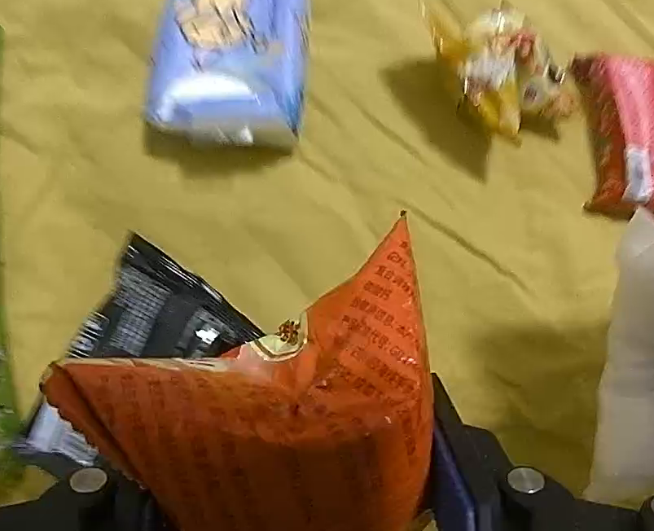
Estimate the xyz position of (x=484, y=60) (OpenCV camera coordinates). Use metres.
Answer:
(0.089, -0.114, 0.256)

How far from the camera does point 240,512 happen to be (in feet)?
0.25

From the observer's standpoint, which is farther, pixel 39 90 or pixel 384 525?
pixel 39 90

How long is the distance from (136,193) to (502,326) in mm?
218

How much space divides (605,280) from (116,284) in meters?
0.28

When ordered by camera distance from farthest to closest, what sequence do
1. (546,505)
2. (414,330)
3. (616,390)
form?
1. (616,390)
2. (414,330)
3. (546,505)

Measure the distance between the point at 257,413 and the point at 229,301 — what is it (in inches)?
7.57

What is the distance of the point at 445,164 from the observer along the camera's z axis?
0.28m

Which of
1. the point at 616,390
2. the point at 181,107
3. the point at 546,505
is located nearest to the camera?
the point at 546,505

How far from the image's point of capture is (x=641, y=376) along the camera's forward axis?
0.16 meters

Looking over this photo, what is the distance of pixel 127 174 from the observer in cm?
26.4

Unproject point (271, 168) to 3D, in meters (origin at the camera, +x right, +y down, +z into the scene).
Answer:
(-0.030, -0.053, 0.273)

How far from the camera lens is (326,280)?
0.882 feet

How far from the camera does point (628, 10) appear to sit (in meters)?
0.31

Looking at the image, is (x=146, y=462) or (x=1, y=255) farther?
(x=1, y=255)

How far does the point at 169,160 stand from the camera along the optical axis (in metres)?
0.27

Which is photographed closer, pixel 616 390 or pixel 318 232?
pixel 616 390

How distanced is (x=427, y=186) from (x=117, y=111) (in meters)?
0.18

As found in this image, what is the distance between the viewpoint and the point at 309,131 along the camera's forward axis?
0.28 metres

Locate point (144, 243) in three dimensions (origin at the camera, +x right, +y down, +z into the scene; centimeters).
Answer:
(-9.6, -1.1, 25.2)

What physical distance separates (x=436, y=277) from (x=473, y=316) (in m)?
0.03

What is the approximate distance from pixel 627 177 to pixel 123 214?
0.973 ft

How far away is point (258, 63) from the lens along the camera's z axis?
24.7cm
